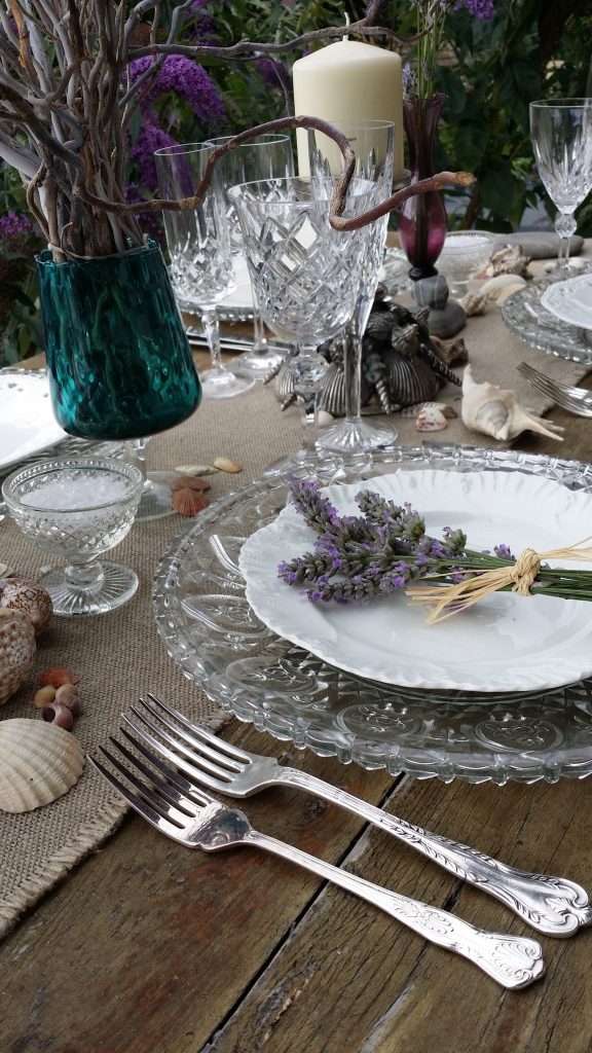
Prompt: The conch shell at <500, 411> is how far from the camera?
Response: 0.914 metres

Prompt: Checking: how far is the white pillar candle at <348, 91> from my camera right now?
Response: 1.010 metres

Prompt: What depth would a depth sensor at the camera report for the bunch of lavender at <365, 549>?
Response: 0.692 metres

Prompt: Which lies at the greater depth: the spot at pixel <477, 313> or the teal glass vase at <116, 345>?
Response: the spot at pixel <477, 313>

